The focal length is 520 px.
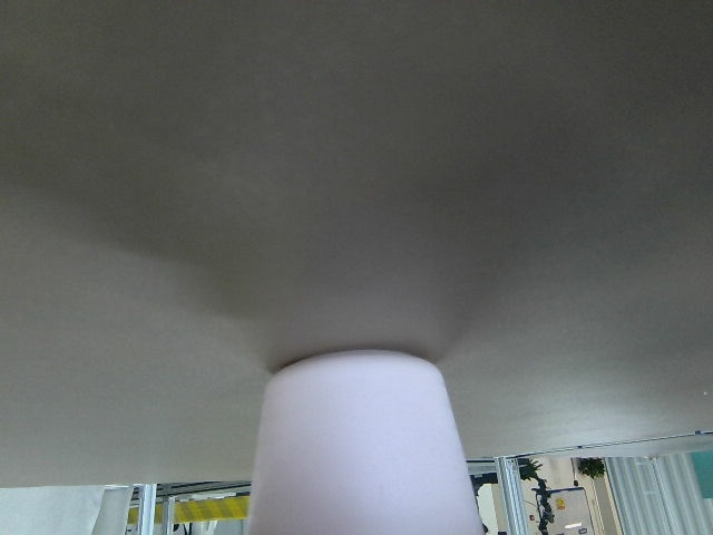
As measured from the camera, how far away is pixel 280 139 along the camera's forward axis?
6.5cm

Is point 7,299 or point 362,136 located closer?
point 362,136

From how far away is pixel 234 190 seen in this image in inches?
2.93

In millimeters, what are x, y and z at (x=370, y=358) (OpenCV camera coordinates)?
(4, 25, 145)

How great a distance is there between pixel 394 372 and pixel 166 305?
64 millimetres

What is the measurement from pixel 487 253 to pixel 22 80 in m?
0.078

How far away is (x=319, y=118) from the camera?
6.2 cm

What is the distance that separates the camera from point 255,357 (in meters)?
0.155

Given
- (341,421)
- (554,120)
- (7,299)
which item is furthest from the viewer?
(341,421)

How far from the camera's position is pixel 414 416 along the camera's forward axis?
13.7cm

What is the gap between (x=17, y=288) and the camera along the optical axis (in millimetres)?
101

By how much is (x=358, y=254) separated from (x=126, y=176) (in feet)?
0.139

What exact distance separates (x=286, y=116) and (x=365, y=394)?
9.1 cm

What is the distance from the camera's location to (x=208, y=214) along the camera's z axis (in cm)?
8.0

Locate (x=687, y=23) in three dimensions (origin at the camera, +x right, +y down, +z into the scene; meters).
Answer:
(0.034, -0.025, 0.053)

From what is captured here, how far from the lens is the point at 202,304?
11.4cm

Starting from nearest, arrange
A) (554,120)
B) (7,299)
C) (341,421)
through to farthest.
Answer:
1. (554,120)
2. (7,299)
3. (341,421)

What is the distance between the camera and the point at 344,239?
0.296 feet

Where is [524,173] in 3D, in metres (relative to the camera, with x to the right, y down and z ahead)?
(0.025, -0.014, 0.076)

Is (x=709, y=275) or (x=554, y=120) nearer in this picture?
(x=554, y=120)

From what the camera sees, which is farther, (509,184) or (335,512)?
(335,512)

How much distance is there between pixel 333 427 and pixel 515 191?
3.09 inches

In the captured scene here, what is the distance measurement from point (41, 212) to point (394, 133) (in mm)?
54
